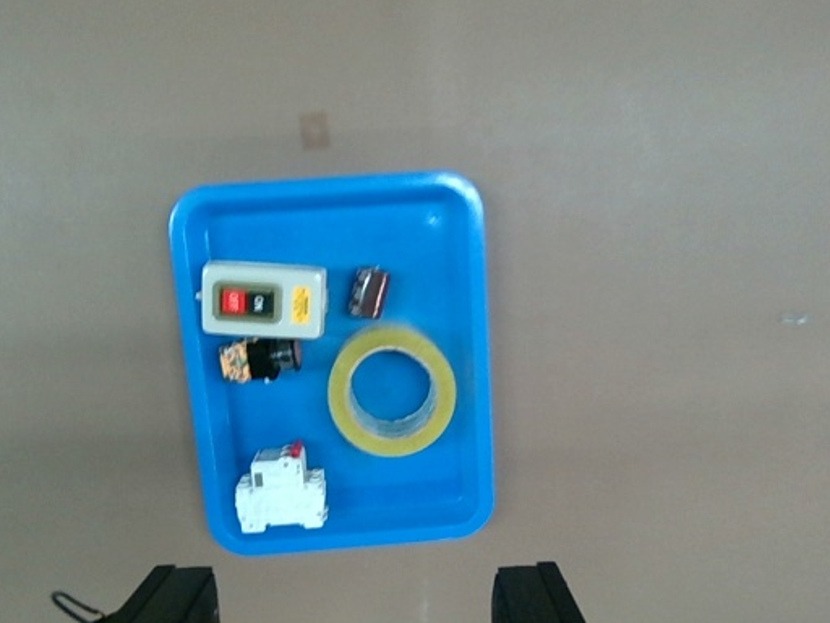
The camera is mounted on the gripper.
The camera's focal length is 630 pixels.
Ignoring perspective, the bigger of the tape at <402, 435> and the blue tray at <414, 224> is the blue tray.
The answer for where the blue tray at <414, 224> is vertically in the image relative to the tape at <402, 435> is up.
